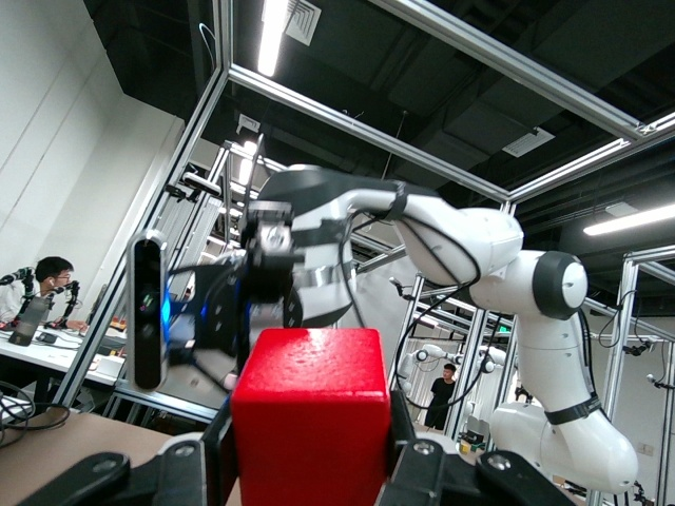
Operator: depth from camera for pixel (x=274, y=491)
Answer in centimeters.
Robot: 12.9
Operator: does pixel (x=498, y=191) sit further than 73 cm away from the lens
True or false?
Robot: true
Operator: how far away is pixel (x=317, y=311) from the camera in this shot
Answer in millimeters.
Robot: 332
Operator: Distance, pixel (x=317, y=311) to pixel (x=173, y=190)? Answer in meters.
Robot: 1.040
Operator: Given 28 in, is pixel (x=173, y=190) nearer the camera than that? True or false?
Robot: false
